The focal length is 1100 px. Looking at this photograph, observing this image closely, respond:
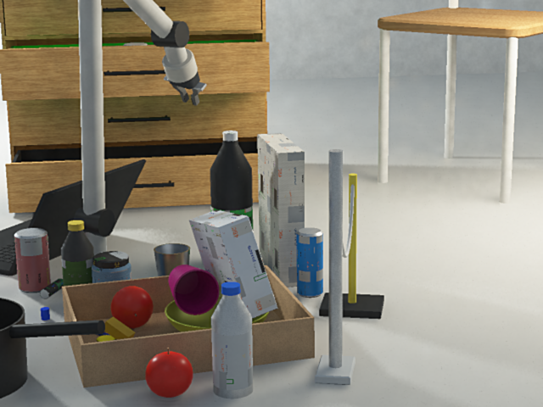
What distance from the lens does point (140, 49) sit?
277.6 centimetres

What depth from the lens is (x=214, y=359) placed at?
175.4 cm

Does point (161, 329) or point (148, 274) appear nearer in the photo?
point (161, 329)

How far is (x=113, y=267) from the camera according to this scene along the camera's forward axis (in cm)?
209.3

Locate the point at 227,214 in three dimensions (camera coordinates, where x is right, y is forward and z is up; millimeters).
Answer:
(-78, 1965, -21)

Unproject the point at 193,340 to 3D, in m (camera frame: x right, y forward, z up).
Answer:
(-0.131, 1.834, -0.229)

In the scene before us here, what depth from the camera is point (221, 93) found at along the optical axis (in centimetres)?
294.8

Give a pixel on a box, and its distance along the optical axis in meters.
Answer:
(234, 258), 1.878 meters

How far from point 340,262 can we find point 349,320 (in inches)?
12.79

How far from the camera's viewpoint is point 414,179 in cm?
313.5

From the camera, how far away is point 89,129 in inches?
87.47

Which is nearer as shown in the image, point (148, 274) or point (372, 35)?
point (148, 274)

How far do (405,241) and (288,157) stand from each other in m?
0.498

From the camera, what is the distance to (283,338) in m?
1.881

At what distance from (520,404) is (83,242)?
0.887m

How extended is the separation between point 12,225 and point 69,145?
0.599m

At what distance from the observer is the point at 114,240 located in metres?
2.597

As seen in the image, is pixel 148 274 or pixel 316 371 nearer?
pixel 316 371

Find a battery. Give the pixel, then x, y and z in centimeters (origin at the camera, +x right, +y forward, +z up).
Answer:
(52,288), at (-44.5, 222.2, -17.3)
